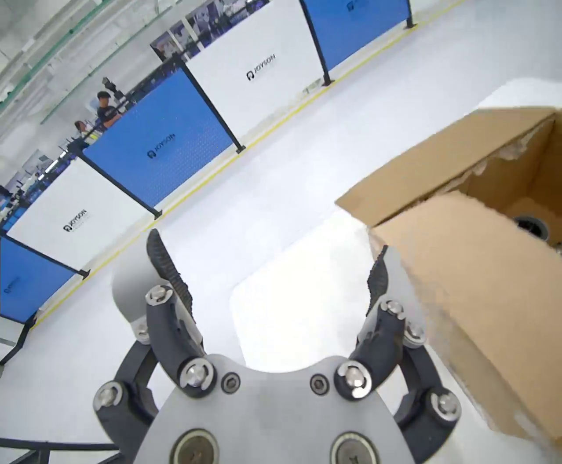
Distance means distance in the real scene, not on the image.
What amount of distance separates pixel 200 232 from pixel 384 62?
2.804 metres

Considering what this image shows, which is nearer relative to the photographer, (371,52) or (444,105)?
(444,105)

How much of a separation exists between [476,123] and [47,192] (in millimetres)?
3449

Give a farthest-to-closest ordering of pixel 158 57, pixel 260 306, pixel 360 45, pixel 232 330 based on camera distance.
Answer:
1. pixel 158 57
2. pixel 360 45
3. pixel 232 330
4. pixel 260 306

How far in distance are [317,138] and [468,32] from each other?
2002 millimetres

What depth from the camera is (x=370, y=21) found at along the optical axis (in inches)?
97.85

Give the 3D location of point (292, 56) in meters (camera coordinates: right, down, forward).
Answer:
(0.136, -2.028, 2.399)

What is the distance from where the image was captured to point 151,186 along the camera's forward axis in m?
2.539

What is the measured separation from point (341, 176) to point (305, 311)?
1.413m

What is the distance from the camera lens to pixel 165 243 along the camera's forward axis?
2216 millimetres

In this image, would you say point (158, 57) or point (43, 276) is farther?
point (158, 57)

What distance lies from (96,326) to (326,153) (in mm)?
2768

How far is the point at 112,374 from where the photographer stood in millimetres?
1483

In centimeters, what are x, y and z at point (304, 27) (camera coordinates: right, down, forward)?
(26.5, -227.9, 227.0)

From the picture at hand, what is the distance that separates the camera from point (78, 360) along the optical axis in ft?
5.726

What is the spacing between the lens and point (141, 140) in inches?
88.34

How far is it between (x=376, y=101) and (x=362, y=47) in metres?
1.291

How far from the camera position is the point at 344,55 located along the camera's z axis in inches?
102.66

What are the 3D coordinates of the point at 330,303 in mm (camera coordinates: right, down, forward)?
(92, 134, 395)

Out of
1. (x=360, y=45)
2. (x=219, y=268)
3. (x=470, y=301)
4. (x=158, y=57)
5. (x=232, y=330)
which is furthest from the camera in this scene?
(x=158, y=57)

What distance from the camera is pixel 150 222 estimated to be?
2.703 m

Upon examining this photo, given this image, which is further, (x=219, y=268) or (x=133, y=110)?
(x=133, y=110)

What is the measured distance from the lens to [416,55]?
2.165m
